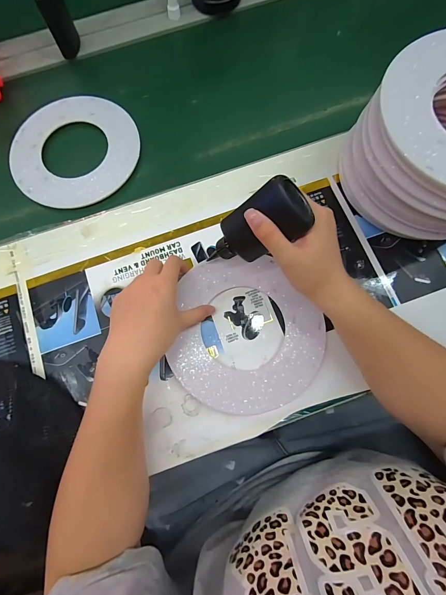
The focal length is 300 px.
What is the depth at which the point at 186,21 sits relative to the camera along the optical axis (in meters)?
0.505

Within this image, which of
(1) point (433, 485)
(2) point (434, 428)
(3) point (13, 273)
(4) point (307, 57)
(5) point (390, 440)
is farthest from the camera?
(4) point (307, 57)

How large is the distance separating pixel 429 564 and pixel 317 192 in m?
0.394

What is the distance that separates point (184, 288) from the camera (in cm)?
37.8

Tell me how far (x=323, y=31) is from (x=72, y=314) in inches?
30.59

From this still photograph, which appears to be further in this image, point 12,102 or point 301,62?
point 301,62

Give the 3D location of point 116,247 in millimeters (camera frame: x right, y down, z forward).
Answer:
(-146, -69, 395)

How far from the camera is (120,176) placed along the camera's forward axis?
0.415 m

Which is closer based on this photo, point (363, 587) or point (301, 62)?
point (363, 587)

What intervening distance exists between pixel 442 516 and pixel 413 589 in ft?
0.188

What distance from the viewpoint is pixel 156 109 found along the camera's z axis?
593 millimetres

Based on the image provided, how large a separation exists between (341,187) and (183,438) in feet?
1.278

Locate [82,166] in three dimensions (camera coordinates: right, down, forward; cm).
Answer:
(-21.3, -19.9, 42.6)

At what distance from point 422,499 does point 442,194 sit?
0.898ft

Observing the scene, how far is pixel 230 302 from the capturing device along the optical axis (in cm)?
38.5

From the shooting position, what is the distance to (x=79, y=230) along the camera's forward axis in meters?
0.395

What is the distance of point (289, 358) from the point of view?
0.363m

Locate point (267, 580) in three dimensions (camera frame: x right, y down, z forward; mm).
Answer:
(33, 218, 242)

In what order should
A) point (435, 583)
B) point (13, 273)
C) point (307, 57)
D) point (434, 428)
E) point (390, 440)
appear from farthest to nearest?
1. point (307, 57)
2. point (390, 440)
3. point (13, 273)
4. point (434, 428)
5. point (435, 583)

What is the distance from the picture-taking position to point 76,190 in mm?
416

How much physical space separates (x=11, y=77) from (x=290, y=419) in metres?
0.675

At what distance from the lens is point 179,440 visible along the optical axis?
1.136ft

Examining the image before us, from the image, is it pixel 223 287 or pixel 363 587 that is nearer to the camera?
pixel 363 587
